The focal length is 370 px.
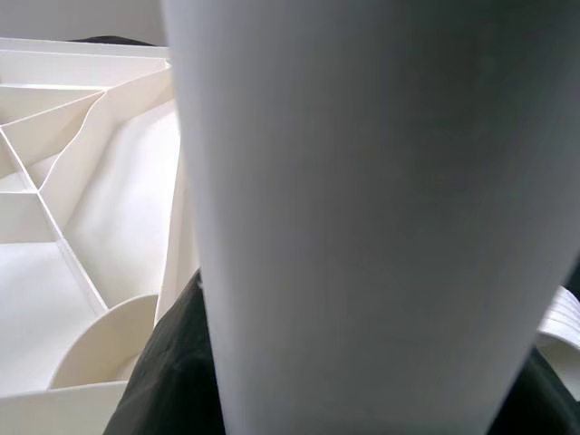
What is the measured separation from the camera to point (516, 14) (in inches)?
1.54

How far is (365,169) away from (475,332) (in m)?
0.031

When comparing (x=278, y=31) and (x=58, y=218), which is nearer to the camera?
(x=278, y=31)

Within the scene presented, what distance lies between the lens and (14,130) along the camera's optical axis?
323mm

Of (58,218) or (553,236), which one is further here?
(58,218)

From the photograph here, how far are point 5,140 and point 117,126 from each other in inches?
4.53

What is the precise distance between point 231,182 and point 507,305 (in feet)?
0.148

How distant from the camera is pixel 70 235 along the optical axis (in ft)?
0.946

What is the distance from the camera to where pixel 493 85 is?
1.64 inches

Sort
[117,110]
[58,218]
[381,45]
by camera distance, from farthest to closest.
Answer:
[117,110], [58,218], [381,45]

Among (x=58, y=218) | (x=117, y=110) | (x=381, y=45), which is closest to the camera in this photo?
(x=381, y=45)

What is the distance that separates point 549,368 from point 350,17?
67mm

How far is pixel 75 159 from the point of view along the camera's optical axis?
32.3 cm

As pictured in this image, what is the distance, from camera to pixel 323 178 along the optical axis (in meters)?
0.047

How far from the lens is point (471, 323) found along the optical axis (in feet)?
0.178

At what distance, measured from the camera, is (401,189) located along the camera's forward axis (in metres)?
0.046

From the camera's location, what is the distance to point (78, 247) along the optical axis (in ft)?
0.921

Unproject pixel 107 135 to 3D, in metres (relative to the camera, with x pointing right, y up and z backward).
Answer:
(-0.197, 0.084, -0.394)

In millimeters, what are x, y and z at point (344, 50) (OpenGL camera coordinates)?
(6, 18, -41)

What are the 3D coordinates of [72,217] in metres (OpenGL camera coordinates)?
(-0.180, -0.003, -0.303)

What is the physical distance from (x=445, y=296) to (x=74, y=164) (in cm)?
34.6
